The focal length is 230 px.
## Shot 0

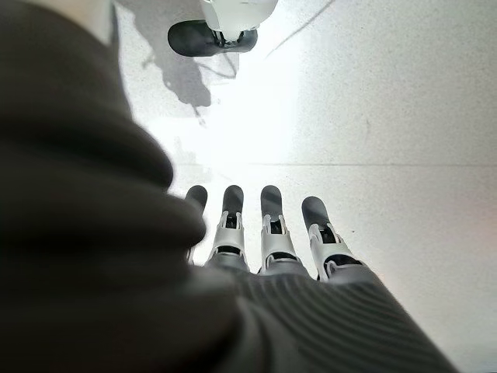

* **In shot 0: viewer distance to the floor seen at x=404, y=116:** 52.2 centimetres.
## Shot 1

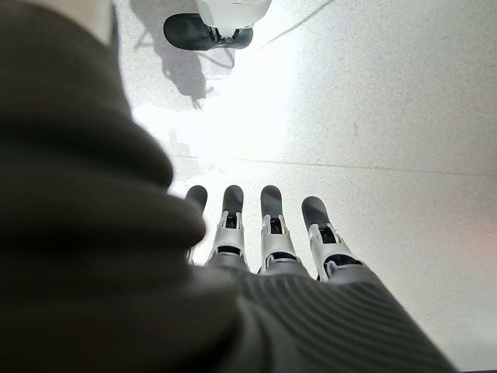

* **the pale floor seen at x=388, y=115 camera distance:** 53.7 centimetres.
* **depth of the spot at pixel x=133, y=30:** 47.3 centimetres.
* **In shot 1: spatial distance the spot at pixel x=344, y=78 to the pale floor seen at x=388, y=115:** 14.2 centimetres.
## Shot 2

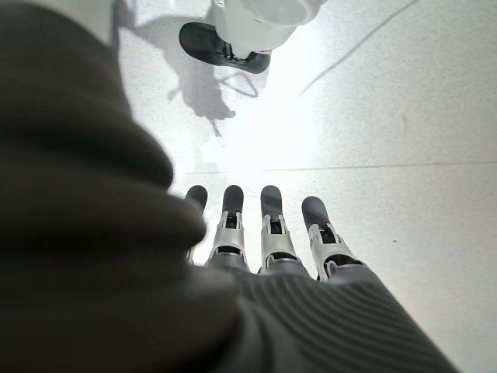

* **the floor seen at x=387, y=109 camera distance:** 46.7 centimetres.
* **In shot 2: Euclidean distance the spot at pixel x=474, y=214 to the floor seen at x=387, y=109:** 32.3 centimetres.
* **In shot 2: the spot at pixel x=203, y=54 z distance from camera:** 44.5 centimetres.
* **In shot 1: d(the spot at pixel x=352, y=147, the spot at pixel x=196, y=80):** 39.9 centimetres.
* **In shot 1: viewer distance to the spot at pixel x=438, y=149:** 56.3 centimetres.
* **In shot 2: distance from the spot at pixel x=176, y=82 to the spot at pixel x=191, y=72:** 3.7 centimetres.
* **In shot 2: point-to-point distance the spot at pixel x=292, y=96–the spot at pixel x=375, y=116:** 17.5 centimetres.
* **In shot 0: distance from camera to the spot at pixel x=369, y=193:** 58.4 centimetres.
